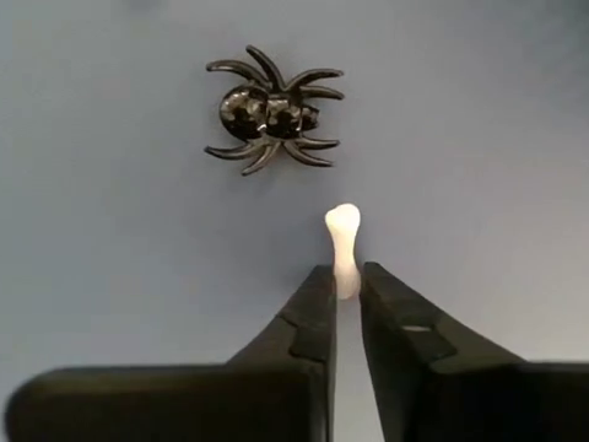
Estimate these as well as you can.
Query: Estimate the distance between the camera and pixel (x=320, y=346).
(A) 4.2 centimetres
(B) 10.0 centimetres
(C) 6.5 centimetres
(D) 15.6 centimetres
Result: (C)
Query: Along the viewing direction, how far away is pixel (x=5, y=117)?
(A) 12.8 centimetres
(B) 8.5 centimetres
Result: (B)
Query: Where along the depth axis is pixel (x=452, y=84), counting from the camera?
(A) 21.4 centimetres
(B) 4.9 centimetres
(C) 10.2 centimetres
(D) 2.3 centimetres
Result: (C)
Query: How long would a straight line from pixel (x=452, y=84) to pixel (x=97, y=232) be?
(A) 15.9 centimetres
(B) 9.5 centimetres
(C) 5.6 centimetres
Result: (B)
Query: Find the distance between pixel (x=333, y=189) and the camera.
(A) 18.7 centimetres
(B) 10.3 centimetres
(C) 34.2 centimetres
Result: (B)
Query: What's the depth to pixel (x=387, y=112)?
(A) 17.0 centimetres
(B) 10.0 centimetres
(C) 5.9 centimetres
Result: (B)
Query: What is the depth value of pixel (x=28, y=127)?
(A) 8.6 centimetres
(B) 4.1 centimetres
Result: (A)
